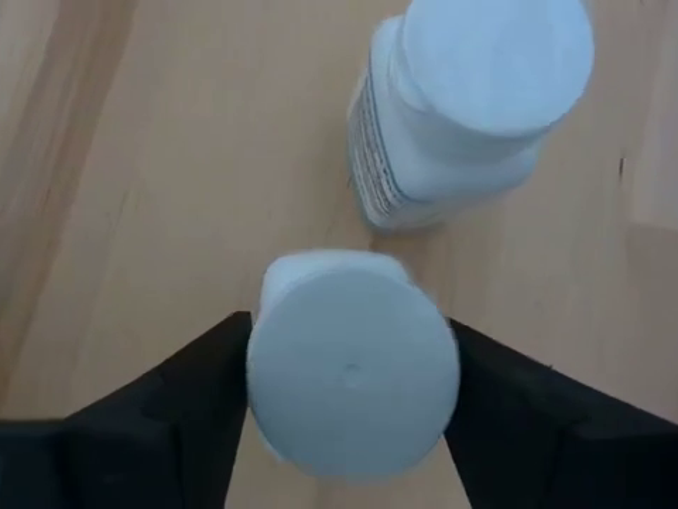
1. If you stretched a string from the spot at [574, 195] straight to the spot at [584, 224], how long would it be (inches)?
Just about 0.4 inches.
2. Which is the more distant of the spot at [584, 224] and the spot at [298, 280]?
The spot at [584, 224] is farther.
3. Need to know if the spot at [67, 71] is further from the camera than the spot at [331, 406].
Yes
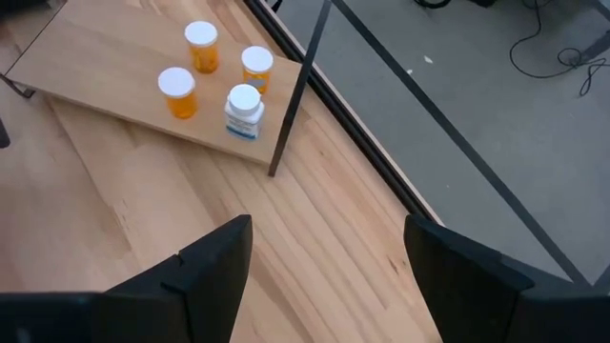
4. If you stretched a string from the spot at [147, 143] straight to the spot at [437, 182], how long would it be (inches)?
Just about 56.4 inches.
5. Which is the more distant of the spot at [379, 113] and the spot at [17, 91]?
The spot at [379, 113] is farther.
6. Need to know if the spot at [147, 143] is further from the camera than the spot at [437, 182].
No
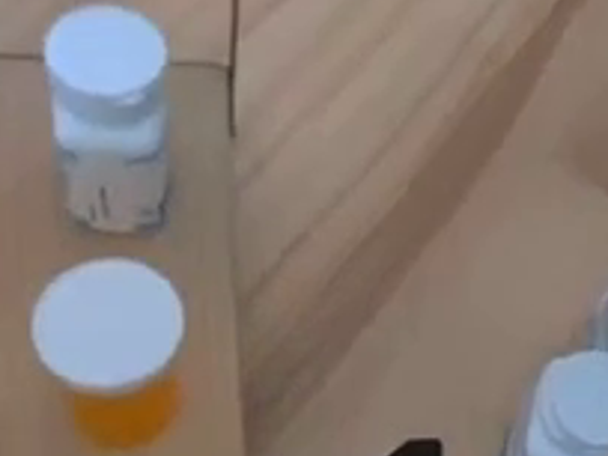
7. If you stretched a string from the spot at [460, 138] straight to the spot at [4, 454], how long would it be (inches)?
Just about 10.6 inches.
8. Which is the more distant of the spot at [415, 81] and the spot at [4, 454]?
The spot at [415, 81] is farther.
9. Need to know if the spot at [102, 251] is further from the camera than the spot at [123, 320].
Yes
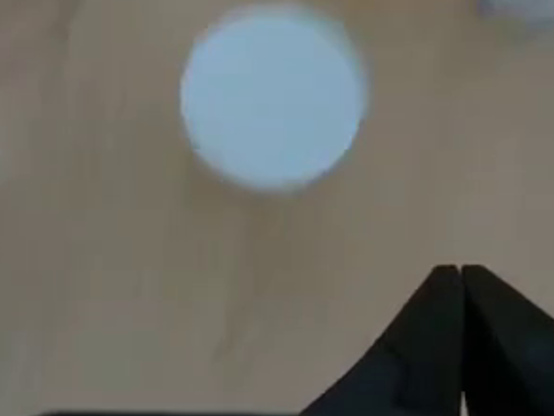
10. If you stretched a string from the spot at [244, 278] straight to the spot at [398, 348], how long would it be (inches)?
Just about 6.0 inches.
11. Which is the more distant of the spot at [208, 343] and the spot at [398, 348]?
The spot at [208, 343] is farther.
